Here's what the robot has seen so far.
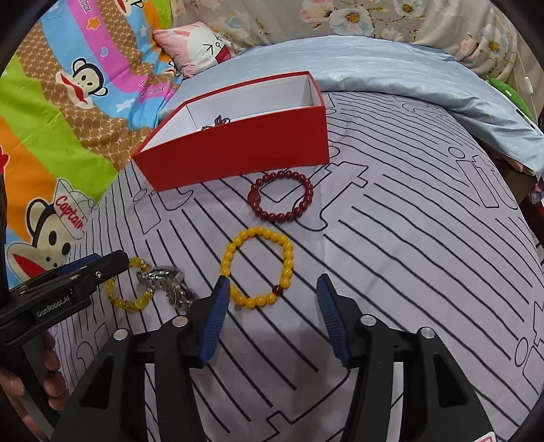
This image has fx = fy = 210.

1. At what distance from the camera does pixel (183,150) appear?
Pixel (183,150) sits about 0.199 meters away.
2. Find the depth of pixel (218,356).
The camera is 0.123 meters from pixel (218,356).
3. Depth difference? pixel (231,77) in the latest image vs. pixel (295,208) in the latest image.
by 0.288 meters
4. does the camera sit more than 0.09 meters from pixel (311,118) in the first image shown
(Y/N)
Y.
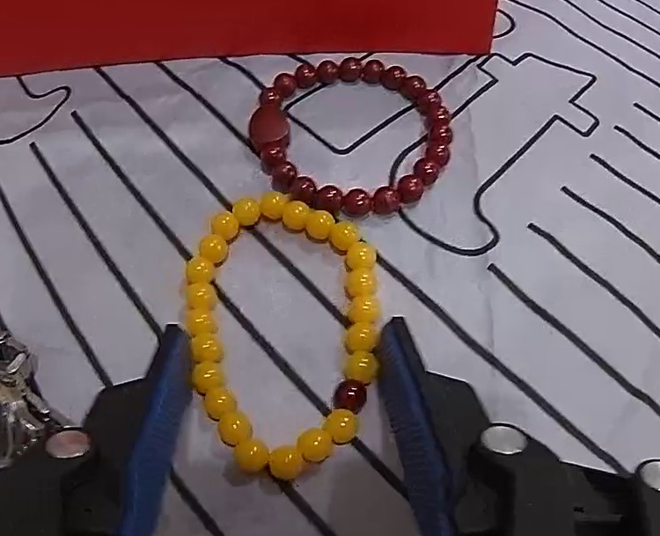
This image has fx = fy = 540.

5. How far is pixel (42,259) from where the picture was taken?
Estimated at 0.144 meters.
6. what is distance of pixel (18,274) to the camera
Pixel (18,274) sits about 0.141 meters away.
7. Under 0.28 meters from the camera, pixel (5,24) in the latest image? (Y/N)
Y.
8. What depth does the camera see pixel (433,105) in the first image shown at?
0.271 meters.
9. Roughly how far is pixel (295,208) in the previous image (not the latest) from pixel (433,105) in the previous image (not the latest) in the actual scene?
Somewhere around 0.388 meters.
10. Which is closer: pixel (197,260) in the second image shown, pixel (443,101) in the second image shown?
pixel (197,260) in the second image shown
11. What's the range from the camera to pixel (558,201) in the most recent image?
Maybe 0.148 meters.
